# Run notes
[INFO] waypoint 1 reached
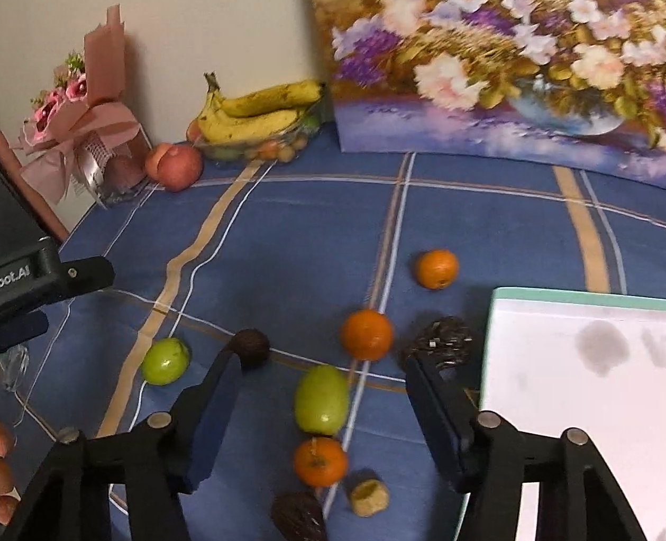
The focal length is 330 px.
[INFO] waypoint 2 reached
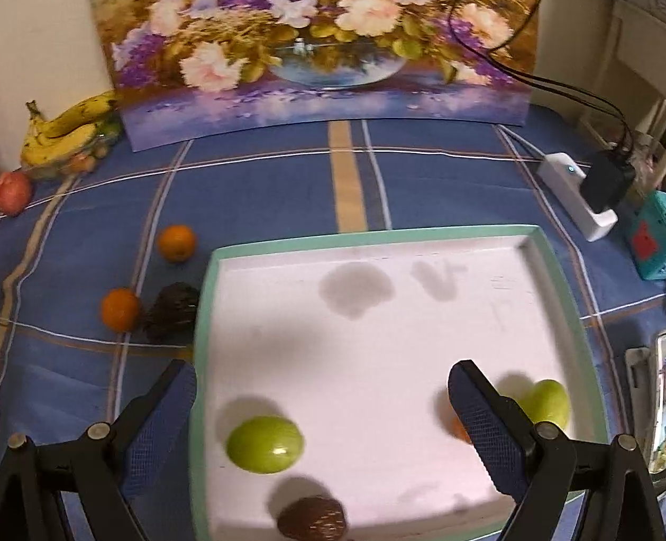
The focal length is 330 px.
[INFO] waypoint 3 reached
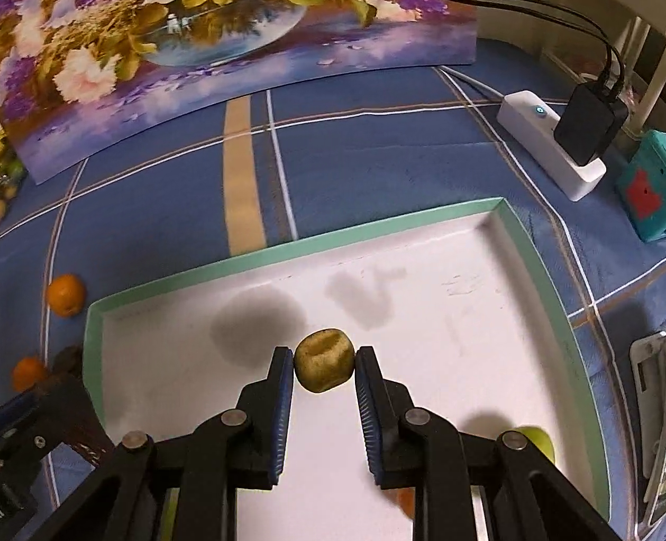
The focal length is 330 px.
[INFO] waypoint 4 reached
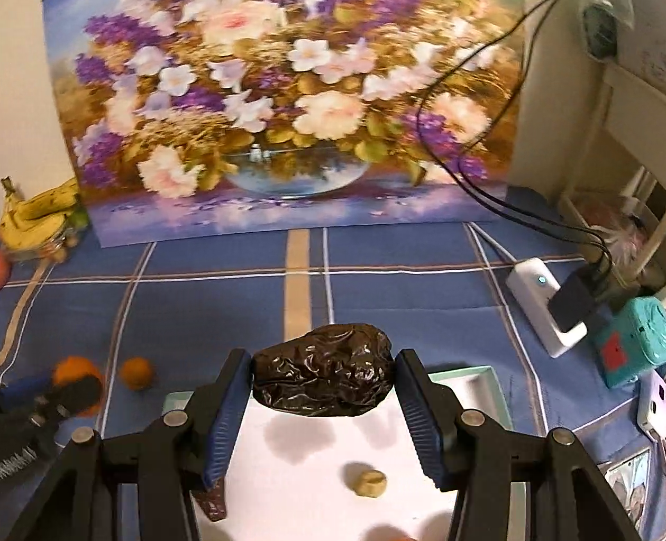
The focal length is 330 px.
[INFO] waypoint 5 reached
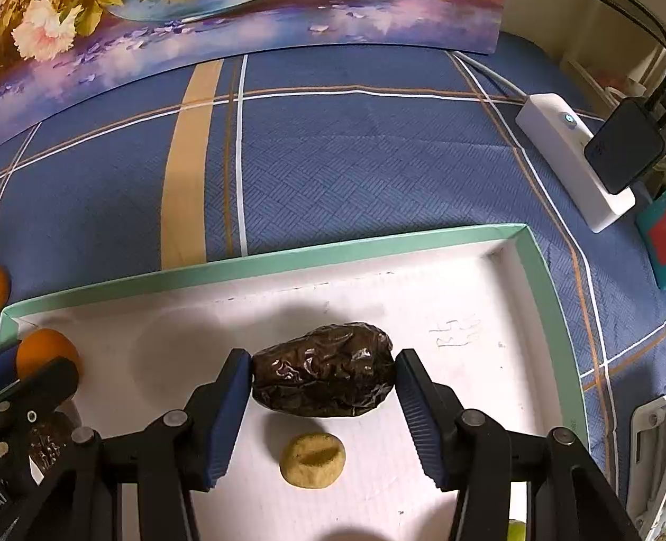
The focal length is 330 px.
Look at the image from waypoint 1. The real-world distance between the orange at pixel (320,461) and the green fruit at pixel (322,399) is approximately 0.042 m.
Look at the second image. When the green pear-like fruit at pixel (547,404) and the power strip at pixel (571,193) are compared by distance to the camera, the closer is the green pear-like fruit.
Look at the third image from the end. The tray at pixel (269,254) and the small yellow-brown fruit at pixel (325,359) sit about 0.090 m from each other.
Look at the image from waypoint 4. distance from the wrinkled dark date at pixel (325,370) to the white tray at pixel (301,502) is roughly 0.183 m
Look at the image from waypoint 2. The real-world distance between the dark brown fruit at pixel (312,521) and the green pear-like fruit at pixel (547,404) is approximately 0.162 m.
